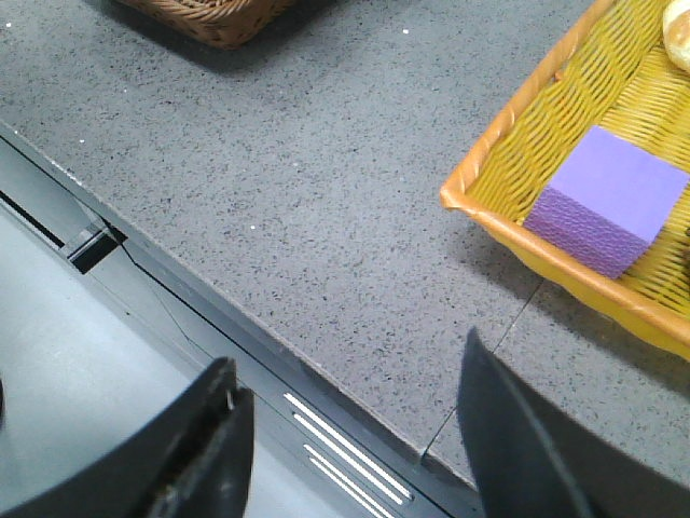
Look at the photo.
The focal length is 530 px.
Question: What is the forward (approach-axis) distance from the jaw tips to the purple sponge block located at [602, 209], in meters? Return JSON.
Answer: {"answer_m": 0.172}

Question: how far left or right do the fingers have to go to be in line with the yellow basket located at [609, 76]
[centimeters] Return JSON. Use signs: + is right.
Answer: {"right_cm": 19.6}

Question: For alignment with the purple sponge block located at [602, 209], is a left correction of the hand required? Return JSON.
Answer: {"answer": false}

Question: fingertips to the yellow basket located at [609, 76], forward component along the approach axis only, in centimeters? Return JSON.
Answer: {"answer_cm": 32.6}

